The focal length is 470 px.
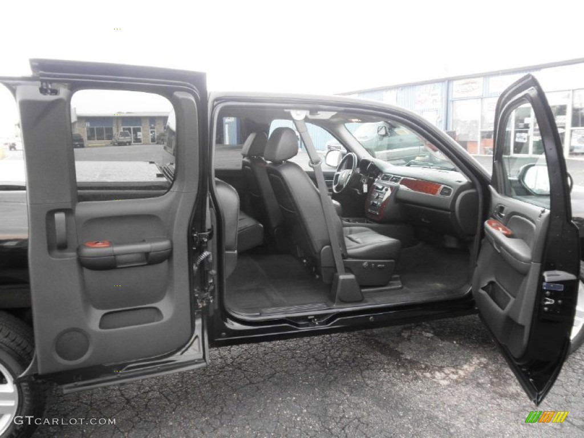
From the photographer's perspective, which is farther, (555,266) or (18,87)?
(555,266)

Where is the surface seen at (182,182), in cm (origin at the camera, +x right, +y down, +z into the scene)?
(-48, -16, 205)

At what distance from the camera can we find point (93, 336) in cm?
195

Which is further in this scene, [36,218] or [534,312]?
[534,312]

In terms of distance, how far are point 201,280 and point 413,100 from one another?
63.2ft

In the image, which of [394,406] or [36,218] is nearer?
[36,218]

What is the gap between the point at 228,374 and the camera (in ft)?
9.05

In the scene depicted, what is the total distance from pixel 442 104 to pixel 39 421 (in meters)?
19.1

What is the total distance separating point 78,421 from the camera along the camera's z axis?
231 centimetres

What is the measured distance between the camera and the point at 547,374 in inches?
85.4

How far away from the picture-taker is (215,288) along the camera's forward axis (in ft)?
7.77

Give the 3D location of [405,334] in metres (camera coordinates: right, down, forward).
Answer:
(0.79, 0.80, 3.24)

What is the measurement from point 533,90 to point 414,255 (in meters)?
1.98

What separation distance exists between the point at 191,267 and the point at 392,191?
7.63ft

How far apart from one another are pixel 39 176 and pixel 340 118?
242 cm

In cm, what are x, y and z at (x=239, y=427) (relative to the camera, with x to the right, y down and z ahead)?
(-26, 102, 228)

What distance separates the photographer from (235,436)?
87.0 inches

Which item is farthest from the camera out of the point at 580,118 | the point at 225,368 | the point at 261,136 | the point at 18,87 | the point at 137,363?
the point at 580,118

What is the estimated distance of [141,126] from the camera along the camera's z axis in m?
2.03

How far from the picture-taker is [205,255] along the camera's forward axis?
2182mm

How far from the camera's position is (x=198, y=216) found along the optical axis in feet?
7.00

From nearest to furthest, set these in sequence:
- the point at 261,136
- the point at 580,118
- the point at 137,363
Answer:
the point at 137,363 → the point at 261,136 → the point at 580,118

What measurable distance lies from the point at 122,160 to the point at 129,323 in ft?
2.33
